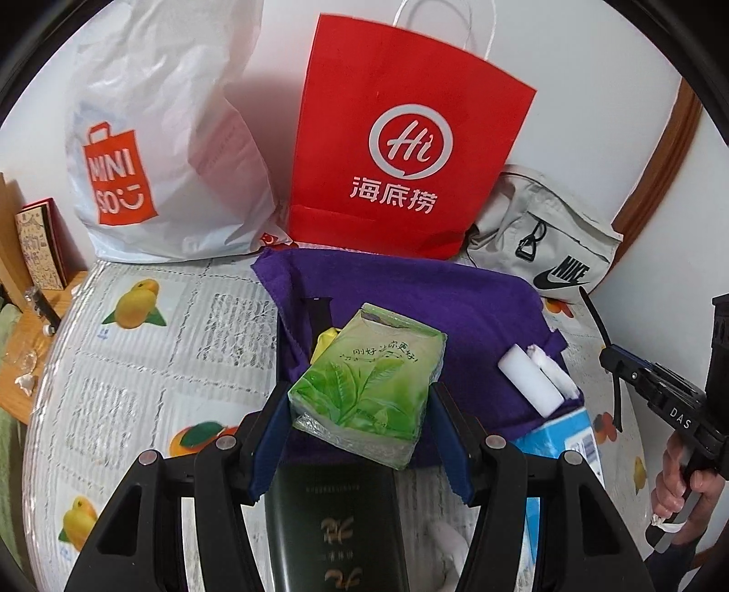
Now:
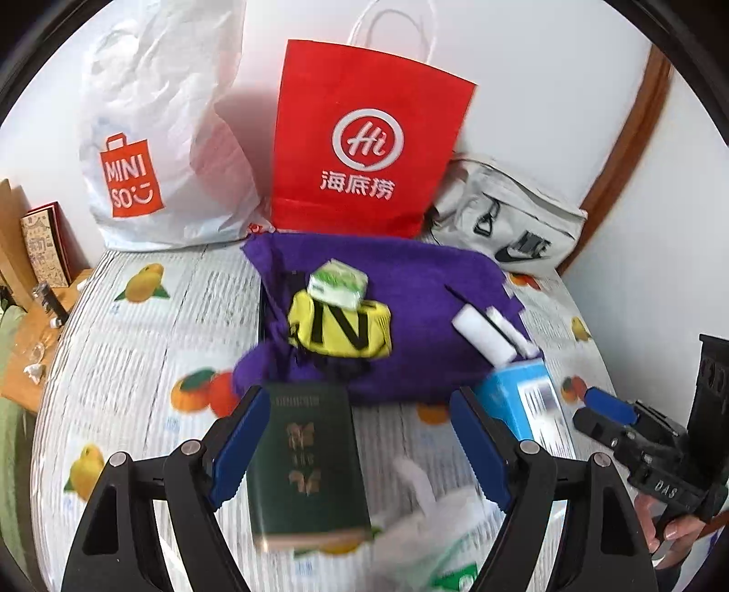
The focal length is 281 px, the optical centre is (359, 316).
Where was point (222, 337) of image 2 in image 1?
[229, 379]
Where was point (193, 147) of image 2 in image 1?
[194, 139]
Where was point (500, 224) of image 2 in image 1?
[543, 247]
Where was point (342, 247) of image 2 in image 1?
[371, 269]
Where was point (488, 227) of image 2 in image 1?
[531, 250]
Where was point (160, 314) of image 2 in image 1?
[154, 345]
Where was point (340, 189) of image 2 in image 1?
[373, 199]
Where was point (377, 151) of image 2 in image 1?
[421, 157]
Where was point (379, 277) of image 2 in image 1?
[411, 305]
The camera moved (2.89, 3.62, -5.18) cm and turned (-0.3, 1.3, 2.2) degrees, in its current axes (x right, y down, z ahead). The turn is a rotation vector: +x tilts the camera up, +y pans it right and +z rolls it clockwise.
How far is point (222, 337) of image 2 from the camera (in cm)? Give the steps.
In image 1: (229, 379)
Lens distortion: too large to triangulate
Depth ≈ 26.5 cm
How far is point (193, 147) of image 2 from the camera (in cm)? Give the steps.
In image 1: (194, 139)
Lens distortion: too large to triangulate
Depth ≈ 20.0 cm
